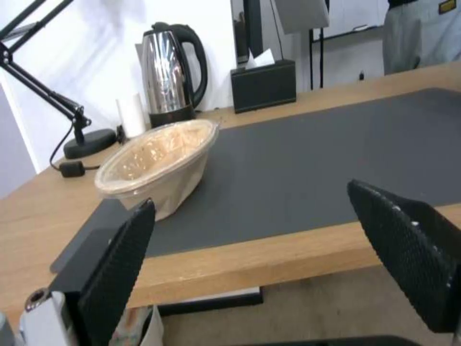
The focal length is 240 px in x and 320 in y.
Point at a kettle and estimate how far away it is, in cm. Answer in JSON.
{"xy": [172, 99], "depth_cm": 71.0}
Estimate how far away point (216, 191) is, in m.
0.358
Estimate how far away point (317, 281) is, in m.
1.175
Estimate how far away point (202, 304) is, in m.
1.124
